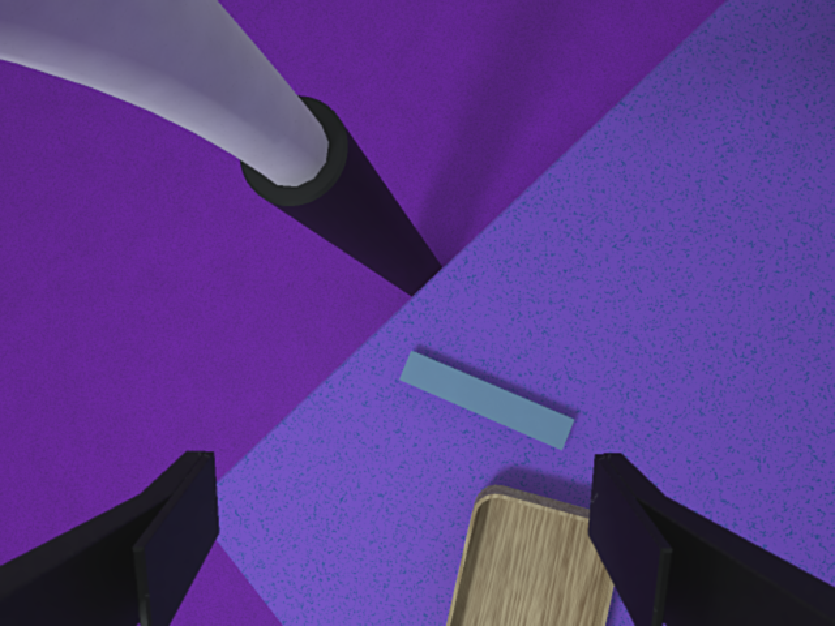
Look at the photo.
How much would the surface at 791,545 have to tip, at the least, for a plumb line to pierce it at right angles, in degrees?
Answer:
0 deg
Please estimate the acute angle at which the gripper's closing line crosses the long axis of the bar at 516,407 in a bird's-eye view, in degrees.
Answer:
22 deg
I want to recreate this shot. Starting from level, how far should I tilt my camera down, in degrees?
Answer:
80 deg
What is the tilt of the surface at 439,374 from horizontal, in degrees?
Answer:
0 deg
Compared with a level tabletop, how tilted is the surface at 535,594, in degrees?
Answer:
0 deg
